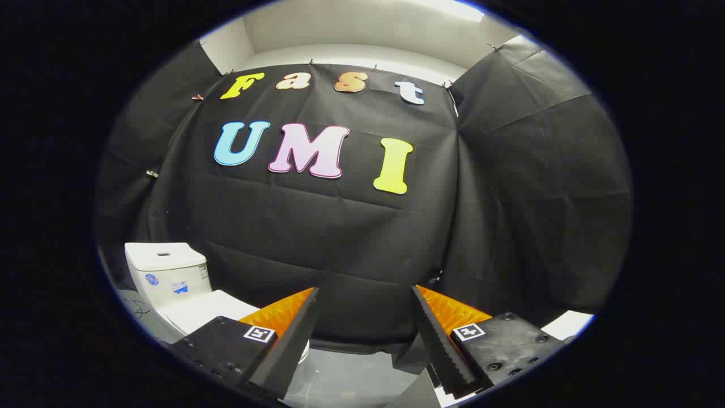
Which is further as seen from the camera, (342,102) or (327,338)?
(342,102)

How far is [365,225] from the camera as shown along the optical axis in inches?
32.97

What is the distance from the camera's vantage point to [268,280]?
72.5 cm

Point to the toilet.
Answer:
(169, 283)

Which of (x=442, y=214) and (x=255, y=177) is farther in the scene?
(x=442, y=214)

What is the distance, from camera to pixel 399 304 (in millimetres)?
818

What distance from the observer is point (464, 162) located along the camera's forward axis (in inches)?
36.22

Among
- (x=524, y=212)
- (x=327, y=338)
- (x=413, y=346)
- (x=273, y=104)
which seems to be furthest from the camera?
(x=273, y=104)

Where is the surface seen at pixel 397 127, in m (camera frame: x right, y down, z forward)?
(0.171, -0.537, 0.926)

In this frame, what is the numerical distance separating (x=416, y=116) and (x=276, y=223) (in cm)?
102.3

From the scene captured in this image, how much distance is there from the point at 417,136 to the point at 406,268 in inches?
31.97

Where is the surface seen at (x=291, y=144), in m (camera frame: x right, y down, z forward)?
(-0.373, -0.380, 0.817)

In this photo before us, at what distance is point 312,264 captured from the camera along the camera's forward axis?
77.3 centimetres

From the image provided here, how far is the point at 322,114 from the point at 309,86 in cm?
31.8

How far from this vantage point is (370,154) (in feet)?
2.885

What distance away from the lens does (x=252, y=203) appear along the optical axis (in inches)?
29.75

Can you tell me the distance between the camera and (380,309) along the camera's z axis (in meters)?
0.797

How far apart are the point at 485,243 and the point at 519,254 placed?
0.211m
